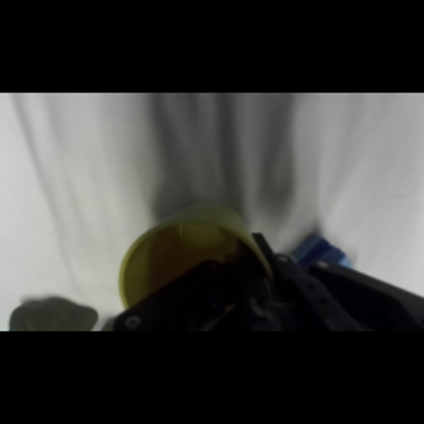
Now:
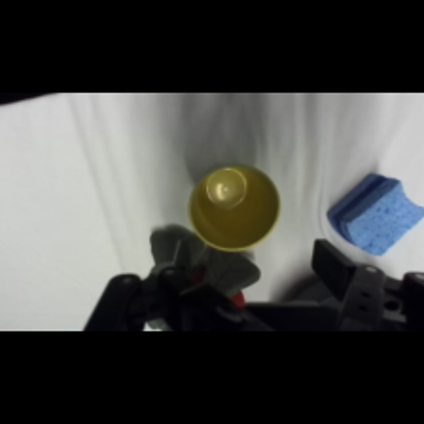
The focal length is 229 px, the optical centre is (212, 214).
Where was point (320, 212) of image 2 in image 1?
hidden
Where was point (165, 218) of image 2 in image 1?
[40, 285]
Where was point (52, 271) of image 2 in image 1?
out of view
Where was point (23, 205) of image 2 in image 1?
out of view
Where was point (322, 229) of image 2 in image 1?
hidden
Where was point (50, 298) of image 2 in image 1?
out of view
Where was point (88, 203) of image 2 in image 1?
out of view
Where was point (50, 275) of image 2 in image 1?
out of view
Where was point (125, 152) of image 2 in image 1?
out of view
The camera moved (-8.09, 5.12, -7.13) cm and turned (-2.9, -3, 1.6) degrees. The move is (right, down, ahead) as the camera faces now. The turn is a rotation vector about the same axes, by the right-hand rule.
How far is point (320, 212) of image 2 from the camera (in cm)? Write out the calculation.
In image 1: hidden, so can't triangulate
Depth ≈ 28.2 cm
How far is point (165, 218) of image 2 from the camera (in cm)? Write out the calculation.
In image 1: (40, 285)
Lens distortion: small
With the camera's turn undone = (40, 285) rotated by (2.9, 3, -1.6) degrees = (62, 275)
Disparity in x = 62 - 165 = -103 px
Pixels from centre = 62 - 212 = -150 px
Depth = (focal length × move right - pixels from centre × move ahead) / disparity = (229 × (-8.09) - (-150) × (-7.13)) / (-103) = (-1852.61 - 1069.5) / (-103) = -2922.11 / (-103) = 28.4 cm
